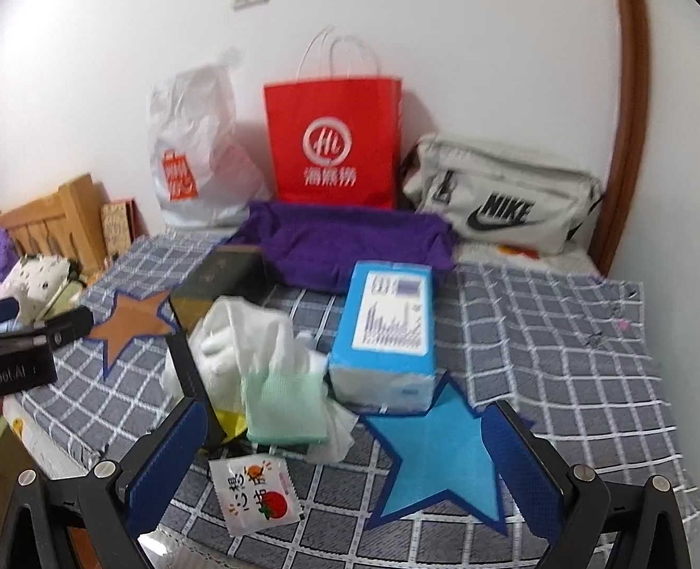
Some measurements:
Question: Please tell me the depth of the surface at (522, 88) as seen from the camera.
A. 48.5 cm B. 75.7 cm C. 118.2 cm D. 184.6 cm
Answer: A.

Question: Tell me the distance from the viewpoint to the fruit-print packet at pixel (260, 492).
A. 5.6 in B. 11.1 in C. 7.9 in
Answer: C.

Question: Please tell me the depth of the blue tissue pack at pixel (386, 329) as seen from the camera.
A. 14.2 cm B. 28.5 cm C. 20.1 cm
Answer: B.

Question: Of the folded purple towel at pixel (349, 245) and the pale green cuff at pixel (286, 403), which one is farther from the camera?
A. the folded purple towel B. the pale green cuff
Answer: A.

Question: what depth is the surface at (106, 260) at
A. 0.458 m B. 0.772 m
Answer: B.

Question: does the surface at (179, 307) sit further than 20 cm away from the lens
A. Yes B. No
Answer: A.

